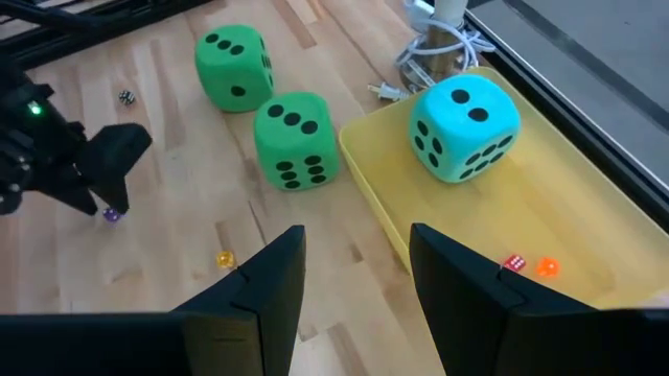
**Question:** If the robot turns its camera a little to the left, does the yellow tray at (541, 208) move toward the middle of the view? Format: JSON
**Answer:** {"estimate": "no"}

**Question:** Pushing the tiny red die at (514, 260) from its left side in the image, would it travel toward the edge or the middle of the photo? Format: JSON
**Answer:** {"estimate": "the edge"}

